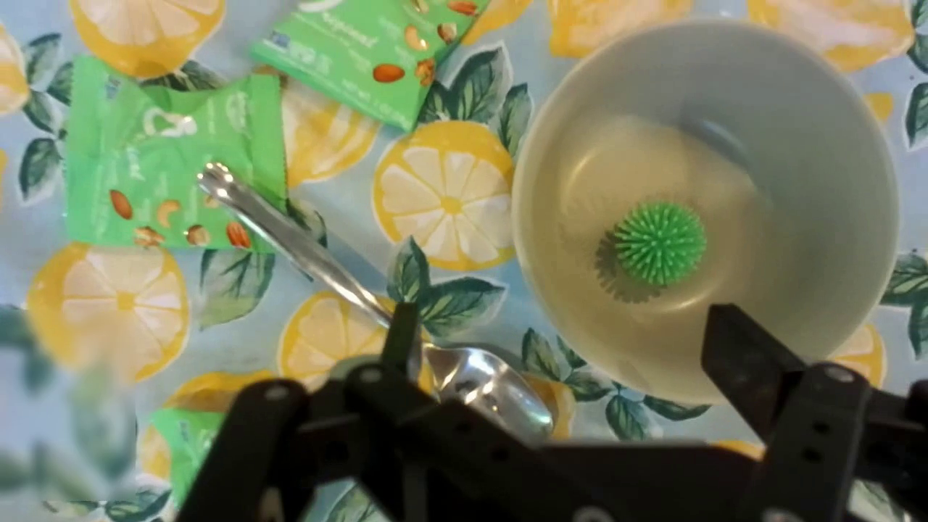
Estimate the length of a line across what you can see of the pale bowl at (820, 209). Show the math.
Actual span ≈ 14.8 cm
Edge pixels: (528, 280), (881, 132)
Apparent span = √((881 − 528)² + (280 − 132)²) = 383 px
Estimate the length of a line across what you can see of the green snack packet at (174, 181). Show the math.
Actual span ≈ 7.5 cm
Edge pixels: (171, 247), (180, 91)
Apparent span = √((180 − 171)² + (247 − 91)²) = 156 px
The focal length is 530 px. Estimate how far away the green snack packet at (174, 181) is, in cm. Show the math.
Depth = focal length × actual span ÷ apparent span = 530 × 7.5 ÷ 156 = 25.5 cm
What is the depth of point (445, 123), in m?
0.262
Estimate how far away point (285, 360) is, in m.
0.267
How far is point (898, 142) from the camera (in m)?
0.264
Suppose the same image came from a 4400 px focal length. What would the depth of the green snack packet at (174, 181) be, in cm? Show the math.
Depth = focal length × actual span ÷ apparent span = 4400 × 7.5 ÷ 156 = 211.5 cm
